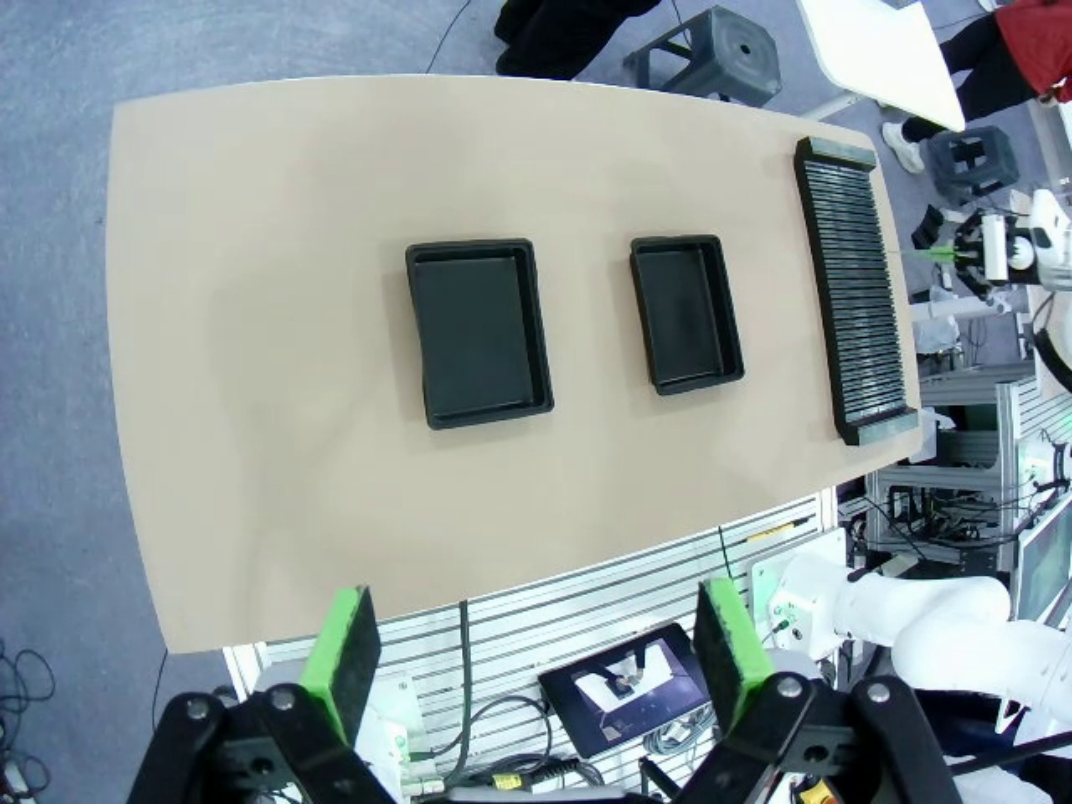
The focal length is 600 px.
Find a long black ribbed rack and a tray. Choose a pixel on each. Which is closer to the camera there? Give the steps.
Long black ribbed rack: pixel (873, 411), depth ≈ 86.5 cm
Tray: pixel (474, 293), depth ≈ 64.1 cm
Comparison: 64.1 < 86.5
Closer: tray
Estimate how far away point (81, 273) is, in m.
1.150
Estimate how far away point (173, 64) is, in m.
1.205
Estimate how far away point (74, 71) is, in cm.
108.5
